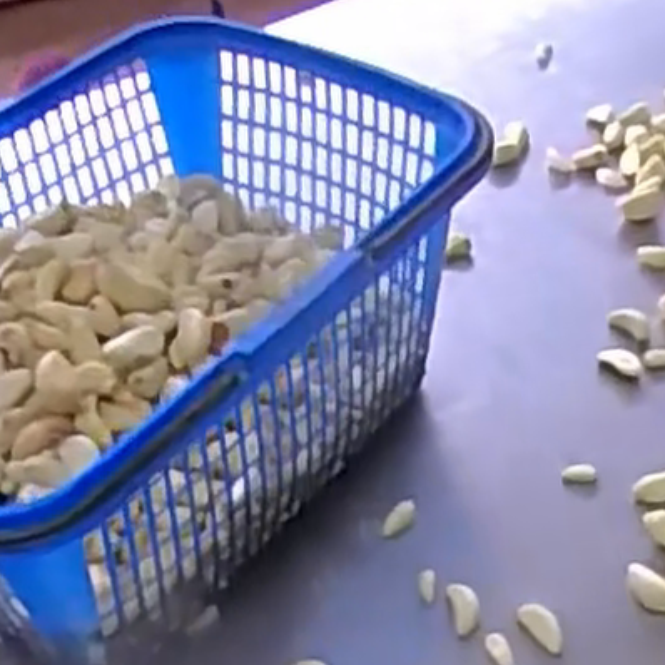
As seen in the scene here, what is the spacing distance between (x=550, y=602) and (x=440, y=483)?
9.4 centimetres

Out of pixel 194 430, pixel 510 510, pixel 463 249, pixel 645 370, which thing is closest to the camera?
pixel 194 430

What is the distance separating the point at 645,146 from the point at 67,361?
0.445 meters

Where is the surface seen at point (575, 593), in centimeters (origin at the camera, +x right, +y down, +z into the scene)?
(11.3, 12.2, 58.1)

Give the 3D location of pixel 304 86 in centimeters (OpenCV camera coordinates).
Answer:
(-1.5, -13.6, 68.0)

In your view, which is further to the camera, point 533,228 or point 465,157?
point 533,228

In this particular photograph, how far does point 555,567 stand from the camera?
59.1cm

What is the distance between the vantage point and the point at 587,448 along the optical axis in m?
0.654

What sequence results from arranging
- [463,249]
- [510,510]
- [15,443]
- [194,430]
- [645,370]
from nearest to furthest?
[194,430] < [15,443] < [510,510] < [645,370] < [463,249]

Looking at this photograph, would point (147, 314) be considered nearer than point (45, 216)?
Yes

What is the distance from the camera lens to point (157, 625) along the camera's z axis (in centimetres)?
57.3

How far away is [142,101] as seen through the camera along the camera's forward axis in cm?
71.5

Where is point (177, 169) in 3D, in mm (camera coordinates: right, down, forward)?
(-94, -99, 747)

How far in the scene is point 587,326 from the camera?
0.723 m

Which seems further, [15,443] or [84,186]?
[84,186]

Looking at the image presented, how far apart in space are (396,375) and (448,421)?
54mm

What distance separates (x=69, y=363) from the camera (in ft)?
1.914

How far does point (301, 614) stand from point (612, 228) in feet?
1.132

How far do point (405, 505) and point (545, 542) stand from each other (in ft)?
0.237

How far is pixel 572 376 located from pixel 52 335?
11.41 inches

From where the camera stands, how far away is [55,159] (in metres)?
0.686

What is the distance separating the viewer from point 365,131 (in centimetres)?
66.9

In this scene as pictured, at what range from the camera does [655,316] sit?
0.715 m
